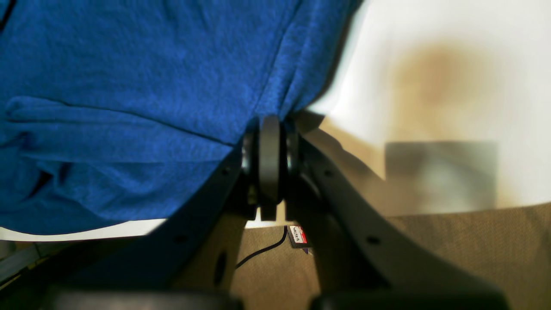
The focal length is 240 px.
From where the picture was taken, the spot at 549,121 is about 9cm away.
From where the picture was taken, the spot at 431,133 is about 11cm away.
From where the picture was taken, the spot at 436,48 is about 10cm away.
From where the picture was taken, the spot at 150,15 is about 13cm away.
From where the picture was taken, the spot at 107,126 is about 16cm away.
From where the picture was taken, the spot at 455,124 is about 11cm away.
